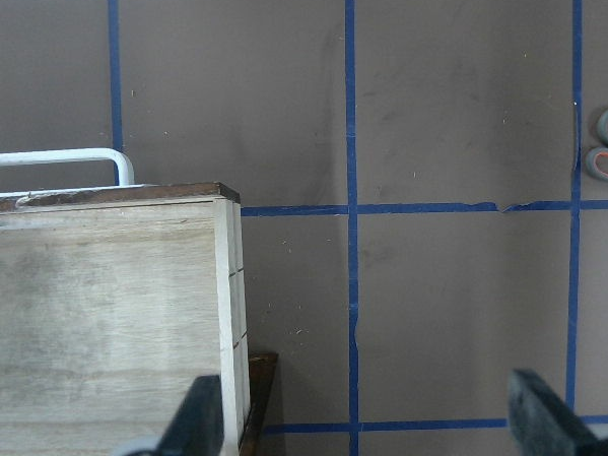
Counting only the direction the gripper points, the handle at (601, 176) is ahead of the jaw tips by 33.9cm.
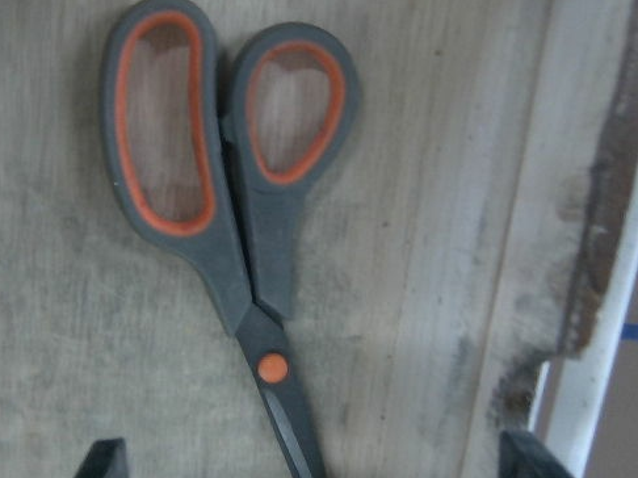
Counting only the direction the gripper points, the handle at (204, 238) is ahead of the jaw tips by 3.0cm.
